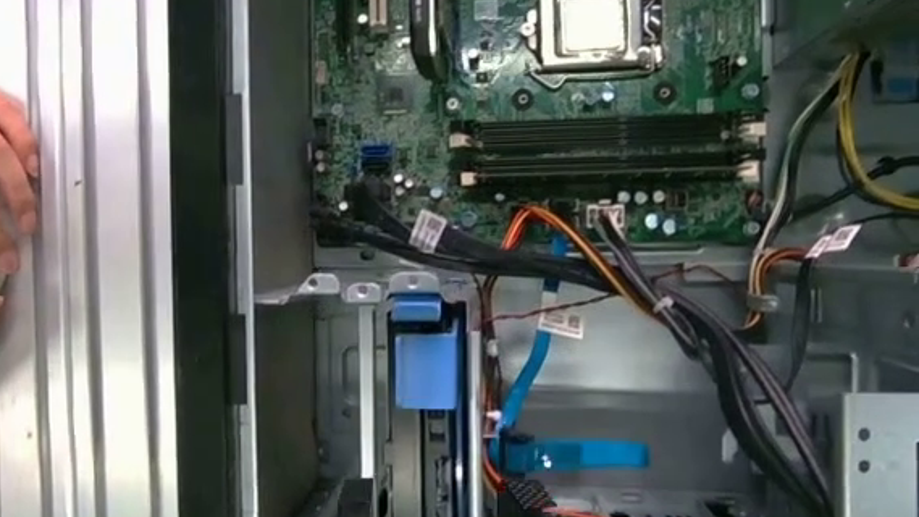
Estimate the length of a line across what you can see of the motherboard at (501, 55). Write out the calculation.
Actual span ≈ 24.4 cm
Edge pixels: (314, 55), (761, 55)
Span in the image = 761 - 314 = 447 px
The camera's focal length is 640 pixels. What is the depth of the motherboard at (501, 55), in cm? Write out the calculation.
Distance from the camera = focal length × actual span / span in the image = 640 × 24.4 / 447 = 34.9 cm
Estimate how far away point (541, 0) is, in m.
0.348
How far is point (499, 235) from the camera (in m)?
0.356
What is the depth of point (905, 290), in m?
0.218
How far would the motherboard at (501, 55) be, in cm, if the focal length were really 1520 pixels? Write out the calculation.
Distance from the camera = focal length × actual span / span in the image = 1520 × 24.4 / 447 = 83.0 cm
